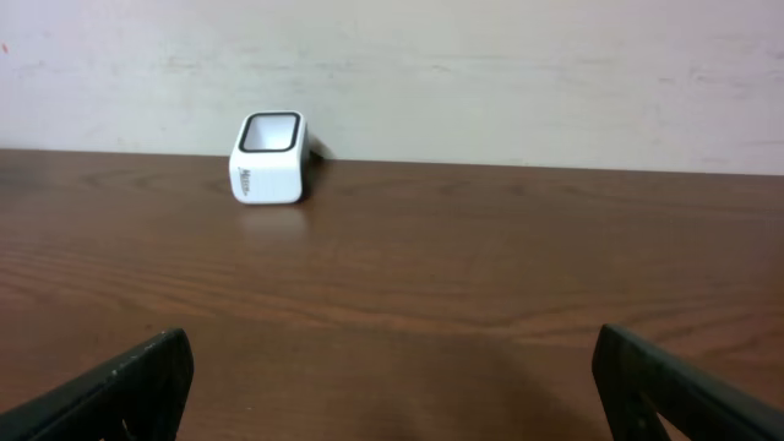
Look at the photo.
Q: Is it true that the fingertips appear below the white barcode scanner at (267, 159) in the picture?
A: yes
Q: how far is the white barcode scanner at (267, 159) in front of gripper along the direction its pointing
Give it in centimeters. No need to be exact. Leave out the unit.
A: 39
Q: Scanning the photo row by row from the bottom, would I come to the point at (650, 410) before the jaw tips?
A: yes
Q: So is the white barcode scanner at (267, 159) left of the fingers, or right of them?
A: left
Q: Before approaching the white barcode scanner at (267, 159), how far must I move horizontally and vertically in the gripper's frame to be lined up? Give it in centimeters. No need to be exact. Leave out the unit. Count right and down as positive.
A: (-15, 6)
